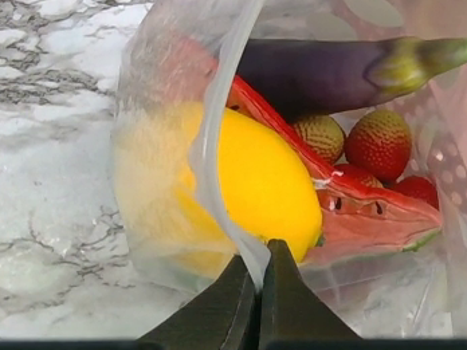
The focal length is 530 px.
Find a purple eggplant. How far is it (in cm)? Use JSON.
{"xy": [326, 73], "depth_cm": 23.8}
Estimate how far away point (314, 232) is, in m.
0.20
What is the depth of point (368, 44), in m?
0.23
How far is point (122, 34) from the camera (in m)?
0.34
